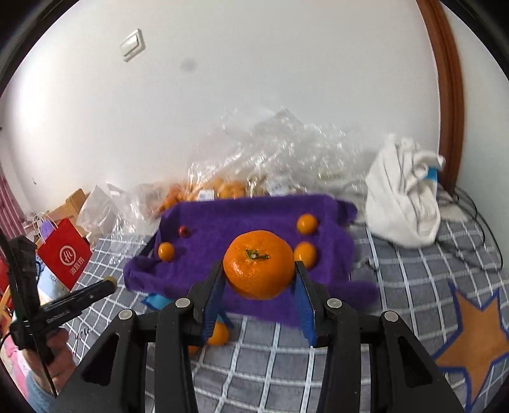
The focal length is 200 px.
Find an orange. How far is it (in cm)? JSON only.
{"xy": [258, 264], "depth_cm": 10.0}
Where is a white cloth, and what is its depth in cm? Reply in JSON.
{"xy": [401, 205], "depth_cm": 21.5}
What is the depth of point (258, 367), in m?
0.167
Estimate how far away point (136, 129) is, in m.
0.489
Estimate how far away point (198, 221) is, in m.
0.406
